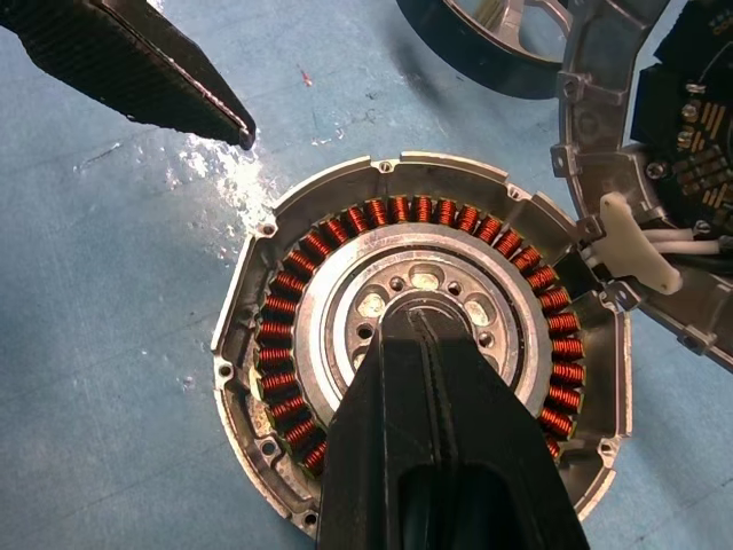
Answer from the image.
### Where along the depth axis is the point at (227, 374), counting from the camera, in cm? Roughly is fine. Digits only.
10

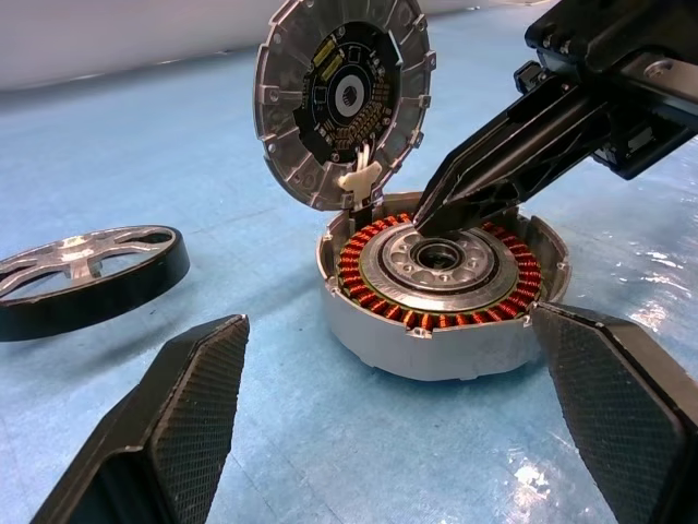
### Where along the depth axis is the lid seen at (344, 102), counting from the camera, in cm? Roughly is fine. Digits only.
15

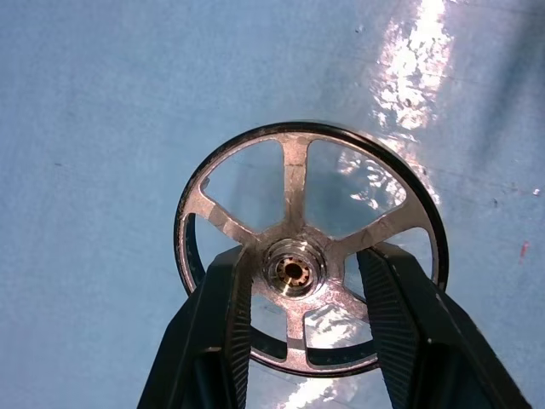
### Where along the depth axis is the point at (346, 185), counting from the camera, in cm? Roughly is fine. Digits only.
18

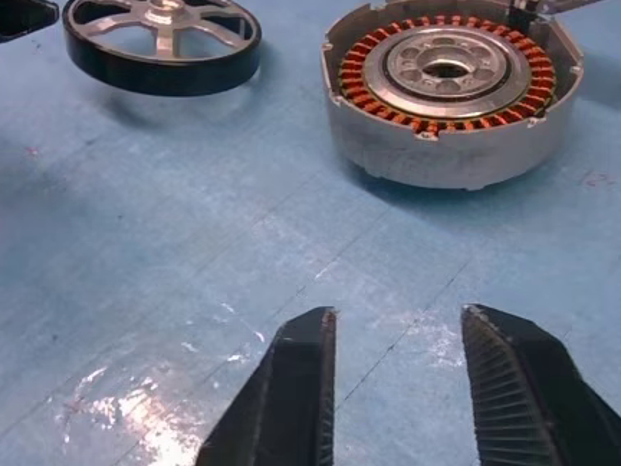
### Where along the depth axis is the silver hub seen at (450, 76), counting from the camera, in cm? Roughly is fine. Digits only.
22

